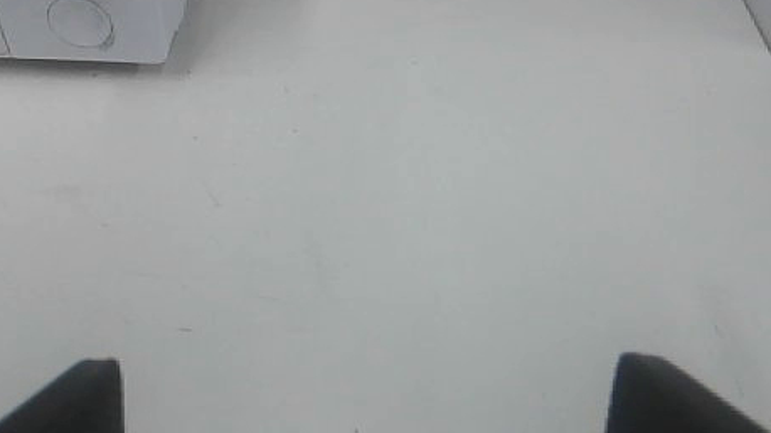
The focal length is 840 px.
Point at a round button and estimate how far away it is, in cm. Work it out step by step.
Location: (81, 21)
Edges: (49, 22), (111, 22)
Span in pixels = 111 - 49 = 62 px
Actual span ≈ 3.6 cm
Depth = focal length × actual span / span in pixels = 840 × 3.6 / 62 = 48.8 cm
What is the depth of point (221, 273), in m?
0.431
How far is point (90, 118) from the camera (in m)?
0.502
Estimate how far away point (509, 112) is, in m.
0.525
